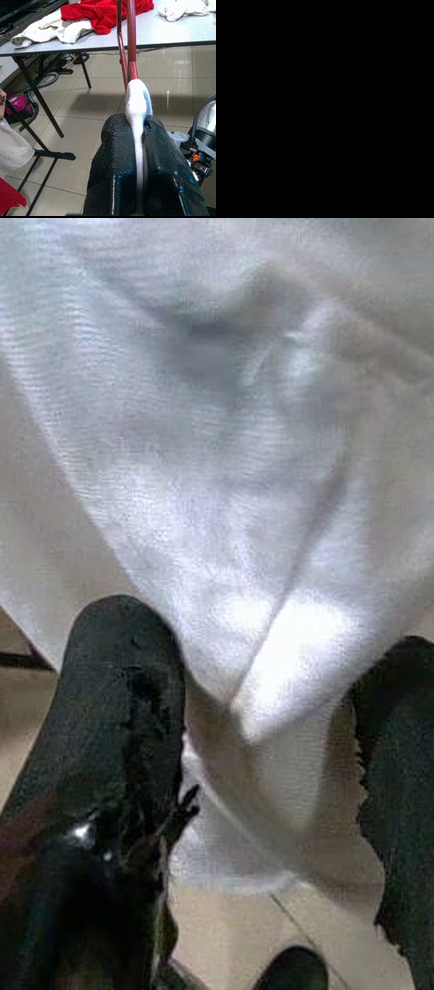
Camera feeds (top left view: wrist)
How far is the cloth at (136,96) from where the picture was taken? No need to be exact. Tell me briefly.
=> Measured from the camera, the cloth at (136,96) is 8 centimeters away.
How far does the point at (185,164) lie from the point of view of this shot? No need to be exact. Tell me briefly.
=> The point at (185,164) has a depth from the camera of 6 centimeters.
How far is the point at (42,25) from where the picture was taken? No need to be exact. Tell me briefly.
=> The point at (42,25) has a depth from the camera of 88 centimeters.
